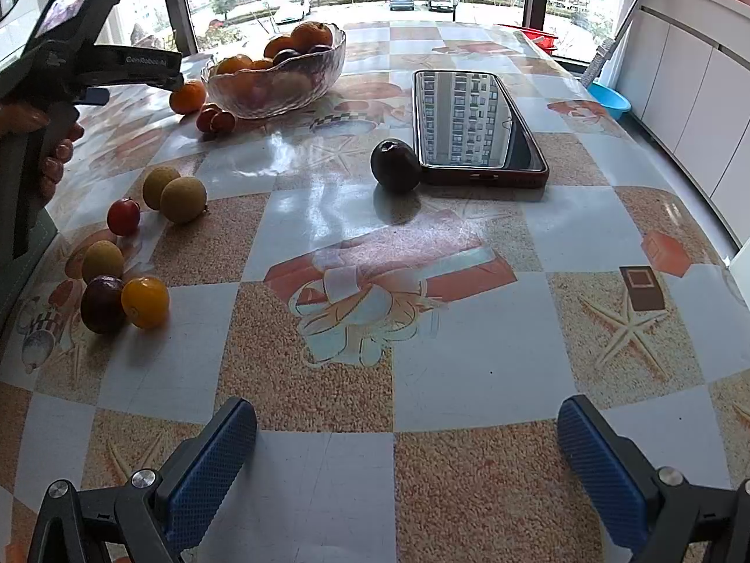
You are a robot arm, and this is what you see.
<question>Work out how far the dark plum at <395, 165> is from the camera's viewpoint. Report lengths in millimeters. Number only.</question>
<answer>162</answer>
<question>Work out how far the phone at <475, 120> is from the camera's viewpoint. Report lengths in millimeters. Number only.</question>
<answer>206</answer>
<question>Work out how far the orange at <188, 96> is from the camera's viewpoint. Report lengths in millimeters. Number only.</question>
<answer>246</answer>
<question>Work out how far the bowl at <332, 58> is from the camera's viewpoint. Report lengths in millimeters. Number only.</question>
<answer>216</answer>
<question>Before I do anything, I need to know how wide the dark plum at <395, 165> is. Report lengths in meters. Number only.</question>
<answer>0.023</answer>
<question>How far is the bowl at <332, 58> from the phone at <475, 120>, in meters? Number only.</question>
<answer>0.117</answer>
